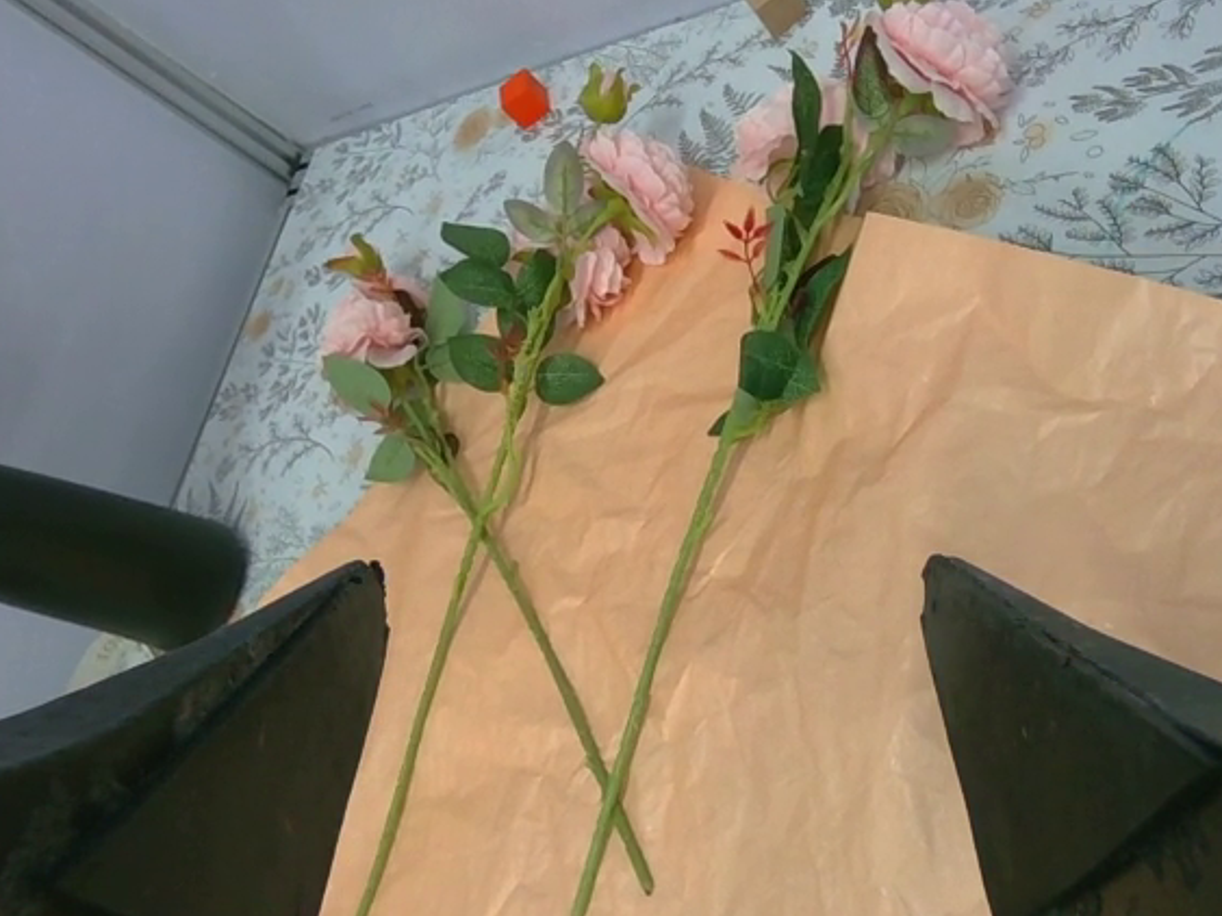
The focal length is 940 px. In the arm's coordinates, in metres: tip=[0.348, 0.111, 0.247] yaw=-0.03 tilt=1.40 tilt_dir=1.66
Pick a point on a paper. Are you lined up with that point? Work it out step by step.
Paper: at (1220, 472)
Spot straight below the gripper: (1054, 777)
Error right in the image: about 0.076 m
Error up in the image: about 0.082 m
Image right, in the arm's axes = (cos(yaw), sin(yaw)) = (cos(-0.03), sin(-0.03)) = (1.000, -0.030)
Image up, in the arm's axes = (-sin(yaw), cos(yaw)) = (0.030, 1.000)
Move = error right * image right + error up * image up = 0.076 * (1.000, -0.030) + 0.082 * (0.030, 1.000) = (0.078, 0.080) m
Goal = tip + move = (0.348, 0.111) + (0.078, 0.080) = (0.426, 0.191) m
Distance to move = sqrt(0.078^2 + 0.080^2) = 0.112 m
Lined up (within 0.02 m)? 0.112 >= 0.02, so no
